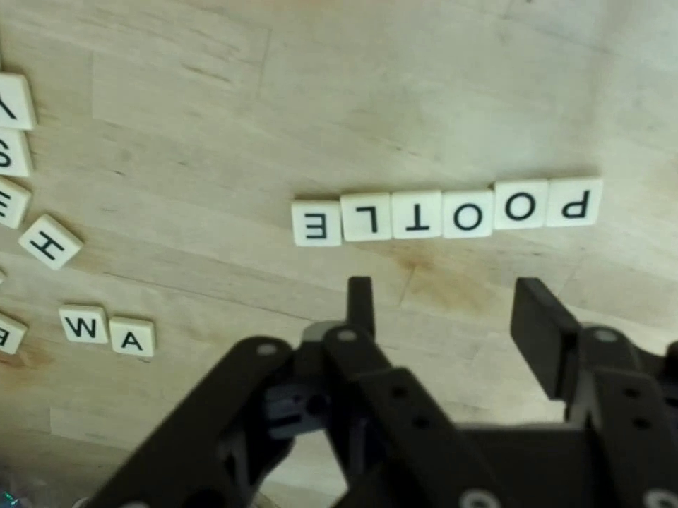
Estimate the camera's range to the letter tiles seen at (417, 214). ~19.3 cm
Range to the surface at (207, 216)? ~20.3 cm
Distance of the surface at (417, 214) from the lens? ~19.3 cm
